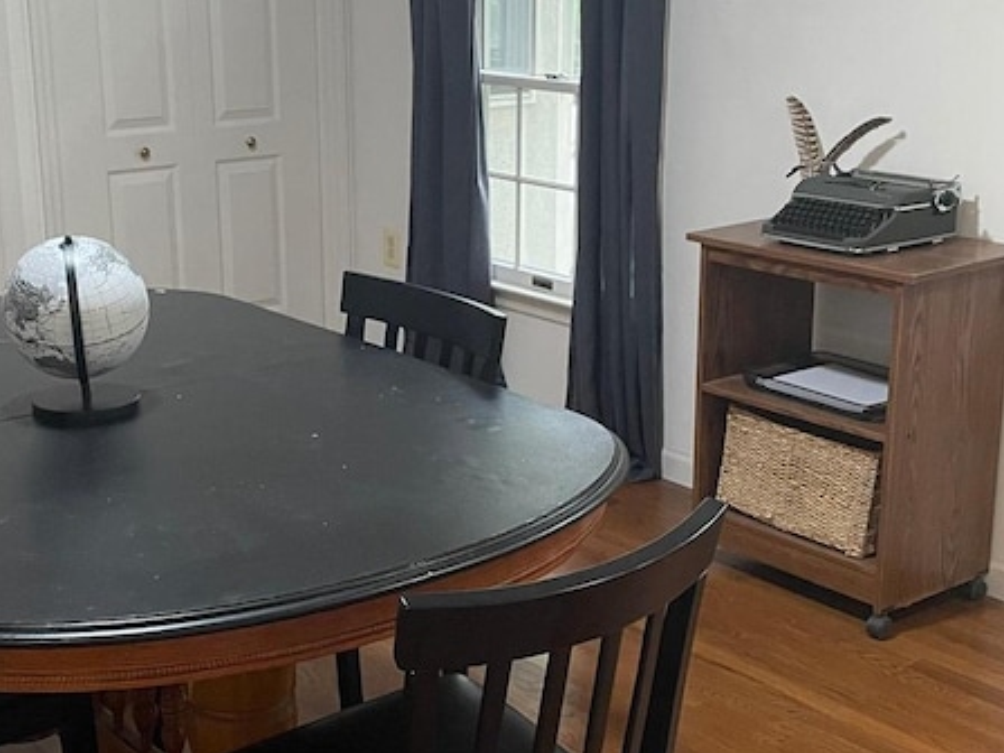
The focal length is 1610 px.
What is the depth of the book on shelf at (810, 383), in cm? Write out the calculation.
Endpoints: (753, 374), (885, 411)
Real size ~ 30.7 cm
Size in the image = sqrt((885 - 753)**2 + (411 - 374)**2) = 137 px
Distance from the camera = focal length * real size / size in the image = 1610 * 30.7 / 137 = 360.8 cm
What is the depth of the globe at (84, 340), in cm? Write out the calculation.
Endpoints: (76, 237), (77, 425)
Real size ~ 28.1 cm
Size in the image = sqrt((77 - 76)**2 + (425 - 237)**2) = 188 px
Distance from the camera = focal length * real size / size in the image = 1610 * 28.1 / 188 = 240.6 cm
